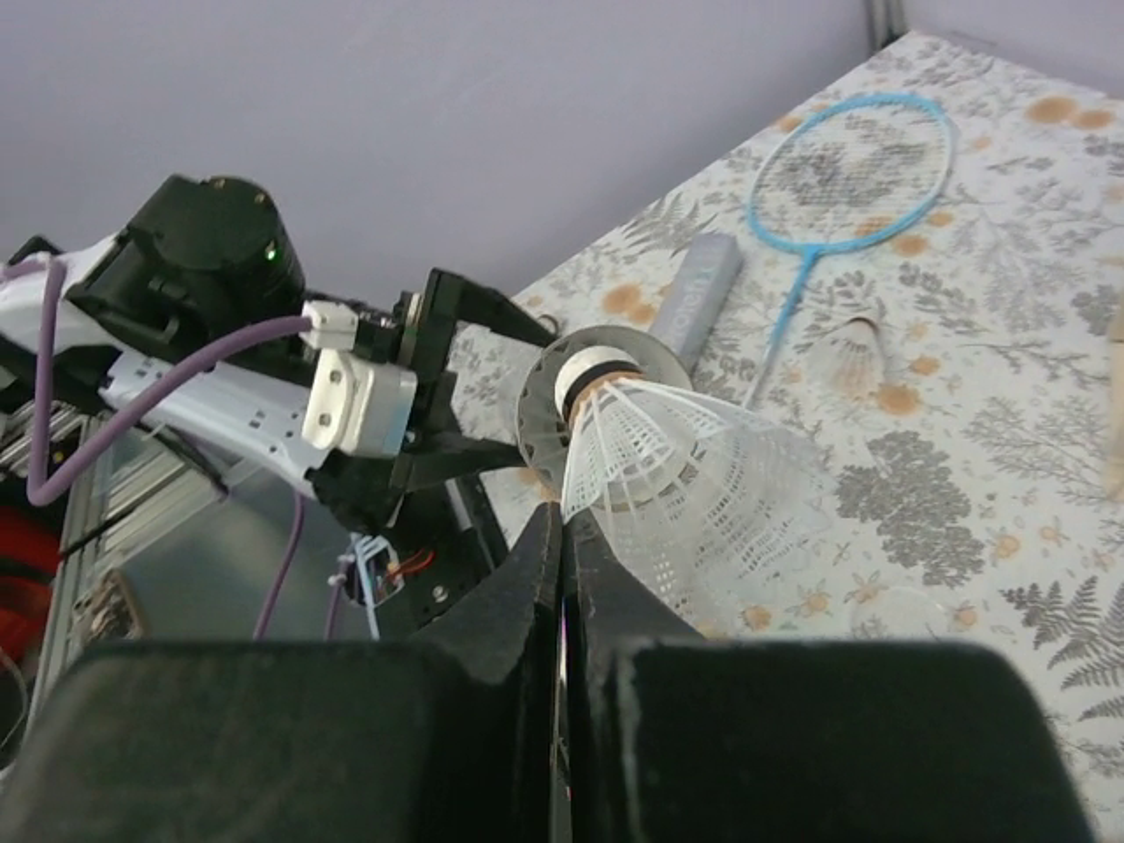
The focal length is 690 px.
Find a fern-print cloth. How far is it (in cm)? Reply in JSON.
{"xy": [977, 527], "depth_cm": 47.6}
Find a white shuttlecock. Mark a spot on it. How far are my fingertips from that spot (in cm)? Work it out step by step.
Where the fingertips would meet: at (560, 518), depth ≈ 14.9 cm
White shuttlecock: at (849, 359), depth ≈ 59.8 cm
Forward = object depth − fingertip depth = 59.8 − 14.9 = 44.9 cm
Right of the fingertips ≈ 24.6 cm
Down from the fingertips ≈ -8.0 cm
Total distance = √(forward² + right² + down²) = √(44.9² + 24.6² + (-8.0)²) = 51.8 cm
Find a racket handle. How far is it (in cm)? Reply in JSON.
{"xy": [810, 255], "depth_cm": 67.3}
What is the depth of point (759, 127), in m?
0.892
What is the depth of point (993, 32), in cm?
73.3
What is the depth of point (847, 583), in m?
0.492
